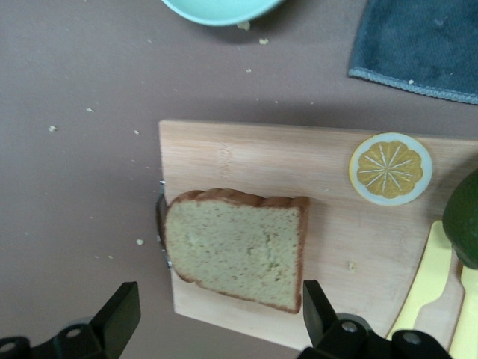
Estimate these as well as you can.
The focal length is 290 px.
How far is the fingertip position from the brown wholemeal bread slice? [m] Answer in JSON. -> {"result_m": 0.114}
How far must I translate sideways so my jaws align with the cutting board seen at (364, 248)? [m] Answer in JSON. Count right as positive. -> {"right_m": 0.120}
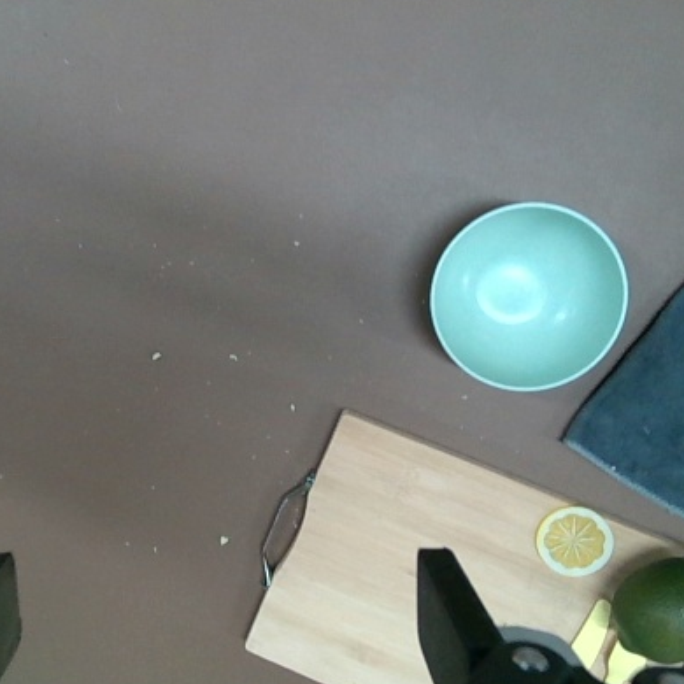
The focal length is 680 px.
How far is the fingertip position from the cutting board seen at (393, 495)? [m] Answer in JSON. -> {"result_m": 0.417}
